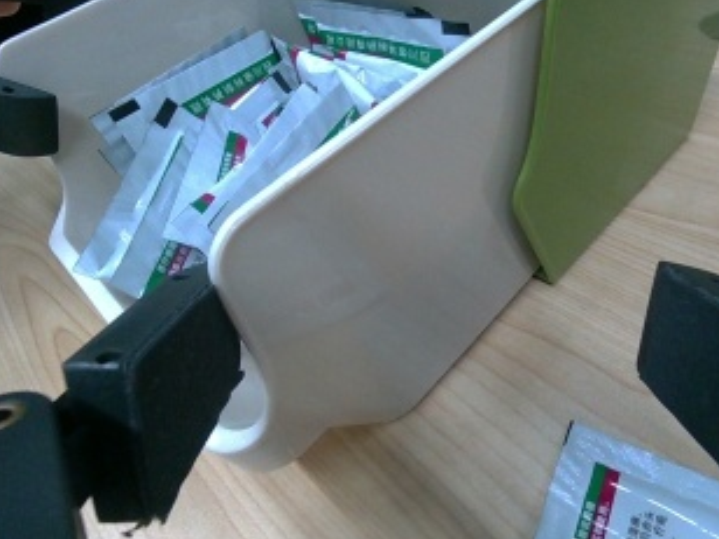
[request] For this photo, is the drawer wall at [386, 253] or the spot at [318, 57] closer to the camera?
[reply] drawer wall at [386, 253]
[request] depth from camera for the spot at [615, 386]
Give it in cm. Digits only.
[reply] 16.6
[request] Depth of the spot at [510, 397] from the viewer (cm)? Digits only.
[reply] 17.2
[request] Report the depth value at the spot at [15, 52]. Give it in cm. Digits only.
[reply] 16.0
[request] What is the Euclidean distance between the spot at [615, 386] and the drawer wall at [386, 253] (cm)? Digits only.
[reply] 11.1
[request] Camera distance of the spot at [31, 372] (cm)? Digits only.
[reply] 22.3
